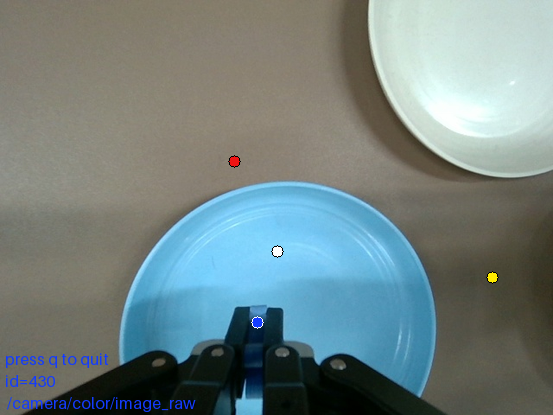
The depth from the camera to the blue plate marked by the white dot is 22.3 cm.
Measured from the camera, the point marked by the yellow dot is 25.3 cm away.
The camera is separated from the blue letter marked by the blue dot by 14.6 cm.
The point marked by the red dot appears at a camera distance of 22.2 cm.
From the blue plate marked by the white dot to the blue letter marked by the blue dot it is 8.1 cm.
